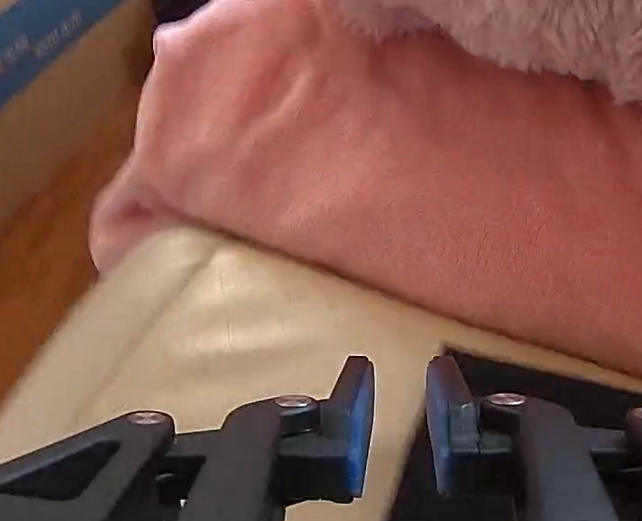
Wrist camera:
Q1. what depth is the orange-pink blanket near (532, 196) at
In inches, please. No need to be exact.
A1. 9in

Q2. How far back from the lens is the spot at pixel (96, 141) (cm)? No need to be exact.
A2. 102cm

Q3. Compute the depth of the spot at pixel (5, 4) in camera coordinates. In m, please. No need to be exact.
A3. 0.77m

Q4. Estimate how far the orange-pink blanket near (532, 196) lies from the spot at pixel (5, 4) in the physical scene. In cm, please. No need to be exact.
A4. 80cm

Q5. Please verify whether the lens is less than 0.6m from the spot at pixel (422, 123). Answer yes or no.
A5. Yes

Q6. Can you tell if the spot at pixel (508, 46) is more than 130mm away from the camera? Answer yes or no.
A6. Yes

